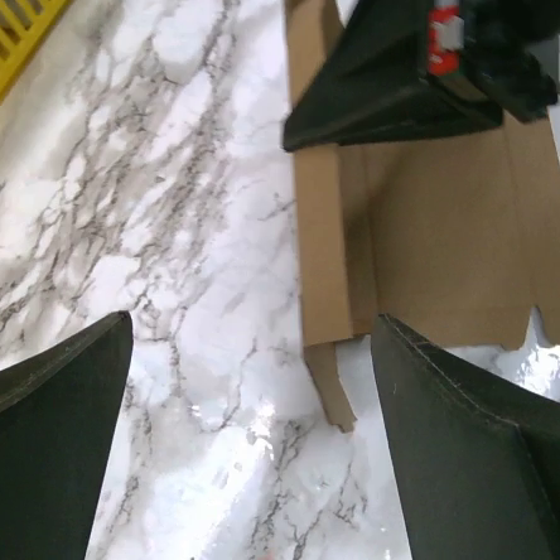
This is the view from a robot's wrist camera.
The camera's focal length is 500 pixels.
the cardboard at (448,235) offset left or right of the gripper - Right by 11cm
